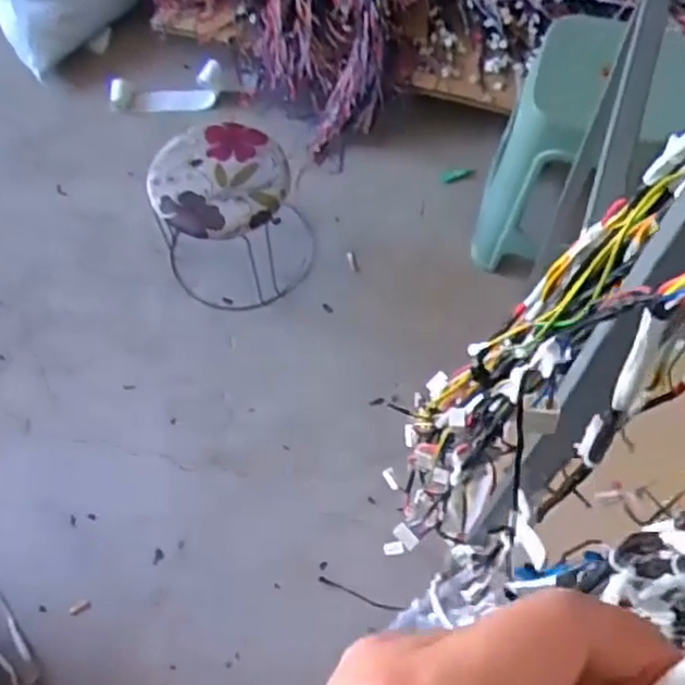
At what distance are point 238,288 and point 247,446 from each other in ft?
1.136

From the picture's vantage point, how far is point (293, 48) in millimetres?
1641

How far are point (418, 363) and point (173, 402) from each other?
51.2cm

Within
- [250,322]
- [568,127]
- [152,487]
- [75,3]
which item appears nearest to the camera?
[568,127]

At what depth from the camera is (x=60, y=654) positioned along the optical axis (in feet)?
4.082

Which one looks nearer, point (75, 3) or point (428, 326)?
point (428, 326)

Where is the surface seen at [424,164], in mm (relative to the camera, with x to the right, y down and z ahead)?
(191, -413, 1651)

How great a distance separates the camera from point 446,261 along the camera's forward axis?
5.133 ft

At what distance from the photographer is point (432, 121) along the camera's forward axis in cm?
164.3

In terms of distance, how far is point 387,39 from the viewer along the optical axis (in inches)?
63.17

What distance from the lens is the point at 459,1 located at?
5.423 feet

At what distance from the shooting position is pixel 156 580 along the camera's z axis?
1325 millimetres

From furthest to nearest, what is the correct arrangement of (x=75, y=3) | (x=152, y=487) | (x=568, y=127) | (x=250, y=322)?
(x=75, y=3), (x=250, y=322), (x=152, y=487), (x=568, y=127)

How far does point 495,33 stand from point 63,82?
1.030 m

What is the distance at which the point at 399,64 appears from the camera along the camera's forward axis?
162.5cm

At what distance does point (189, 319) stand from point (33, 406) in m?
0.367

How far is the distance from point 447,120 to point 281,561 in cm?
103.6

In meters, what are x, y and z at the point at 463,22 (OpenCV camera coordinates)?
(0.281, -0.741, 1.644)

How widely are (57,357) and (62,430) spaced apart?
17.4 centimetres

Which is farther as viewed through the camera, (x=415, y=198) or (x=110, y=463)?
(x=415, y=198)

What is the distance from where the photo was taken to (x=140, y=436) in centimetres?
142.5

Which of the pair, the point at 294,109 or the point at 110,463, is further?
the point at 294,109

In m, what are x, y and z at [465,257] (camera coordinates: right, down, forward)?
(0.271, -0.188, 1.560)
